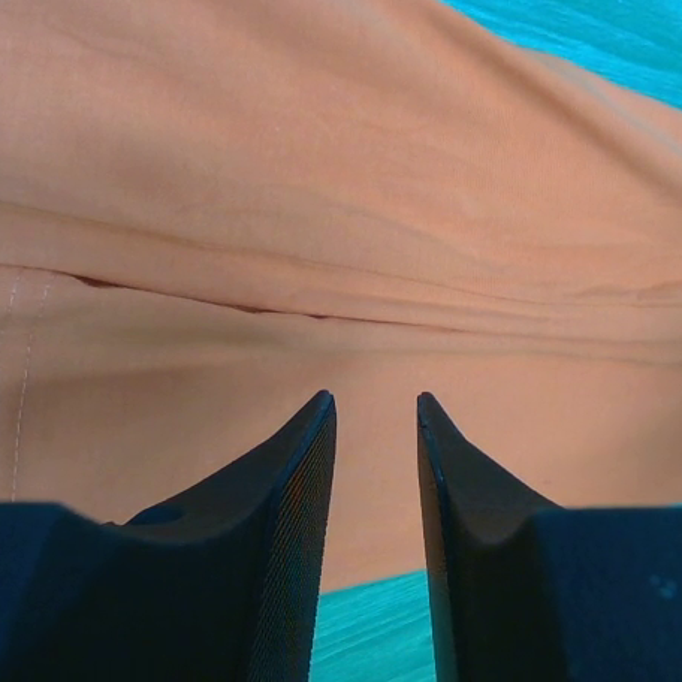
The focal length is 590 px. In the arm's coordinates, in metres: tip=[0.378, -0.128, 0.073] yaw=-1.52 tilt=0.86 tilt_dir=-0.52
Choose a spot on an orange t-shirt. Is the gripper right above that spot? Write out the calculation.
Orange t-shirt: pixel (365, 189)
Going straight down, the gripper lands at: (289, 361)
Offset right in the picture ≈ 0.029 m
Offset up in the picture ≈ 0.057 m
Picture right, in the arm's axes = (cos(yaw), sin(yaw)) = (cos(-1.52), sin(-1.52)) = (0.051, -0.999)
Picture up, in the arm's axes = (-sin(yaw), cos(yaw)) = (0.999, 0.051)
Move = offset right × picture right + offset up × picture up = 0.029 × (0.051, -0.999) + 0.057 × (0.999, 0.051) = (0.058, -0.026) m
Goal = tip + move = (0.378, -0.128) + (0.058, -0.026) = (0.436, -0.154) m
Length of the move = √(0.058² + (-0.026)²) = 0.064 m
Lined up (within 0.02 m)? 0.064 ≥ 0.02, so no
